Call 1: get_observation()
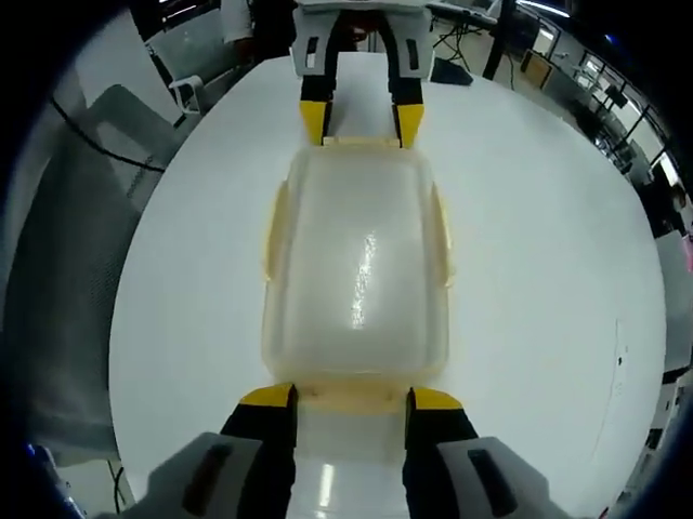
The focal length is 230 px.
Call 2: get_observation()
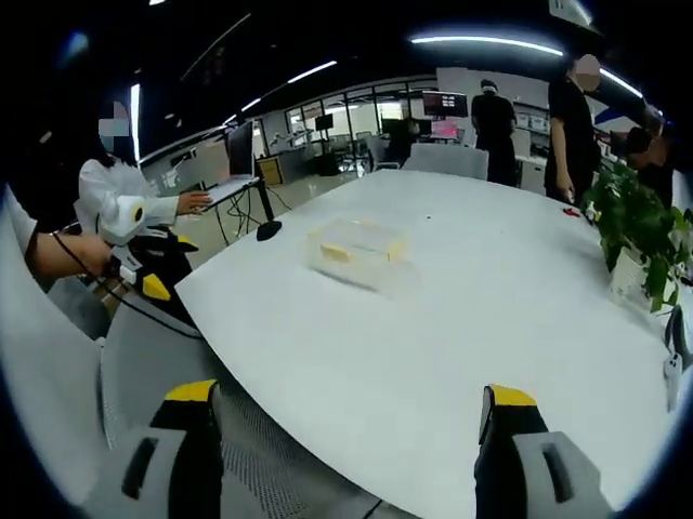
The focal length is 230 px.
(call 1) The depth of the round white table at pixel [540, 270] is 14 centimetres.
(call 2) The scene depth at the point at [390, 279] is 42 centimetres.
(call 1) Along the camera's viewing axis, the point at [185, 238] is 16 centimetres out.
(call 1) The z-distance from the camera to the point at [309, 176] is 16 centimetres.
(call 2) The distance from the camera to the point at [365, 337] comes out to 32 centimetres.
